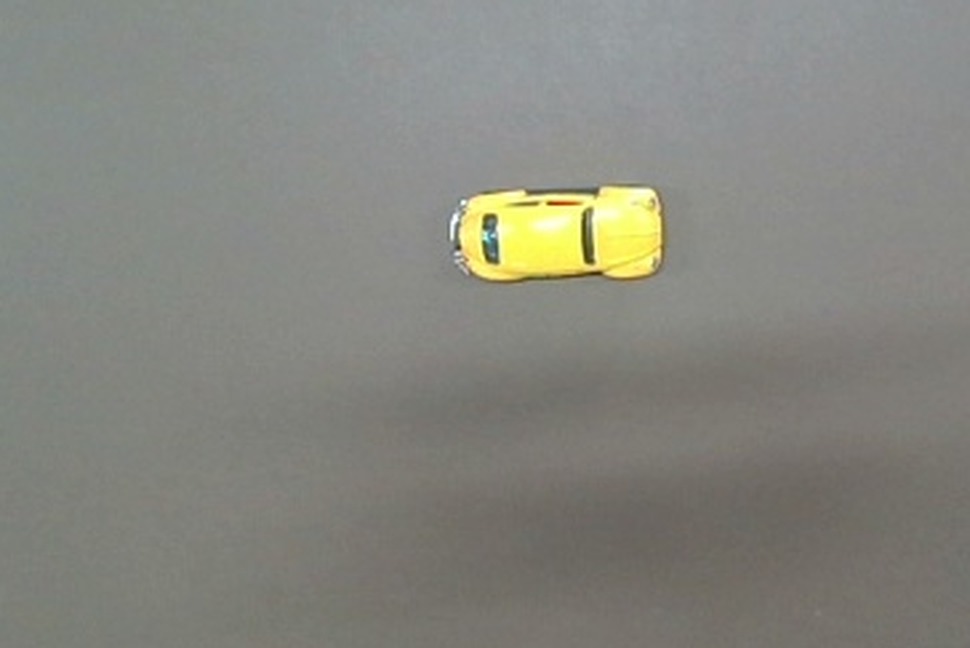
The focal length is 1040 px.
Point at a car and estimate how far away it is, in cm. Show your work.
Pixel: (558, 233)
Edge pixels: (451, 235), (664, 231)
Size in the image = √((664 − 451)² + (235 − 231)²) = 213 px
True size ≈ 11.2 cm
Distance from the camera = focal length × true size / size in the image = 1040 × 11.2 / 213 = 54.7 cm
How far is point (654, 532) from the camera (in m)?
0.58
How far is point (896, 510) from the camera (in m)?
0.58
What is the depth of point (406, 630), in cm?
58.8
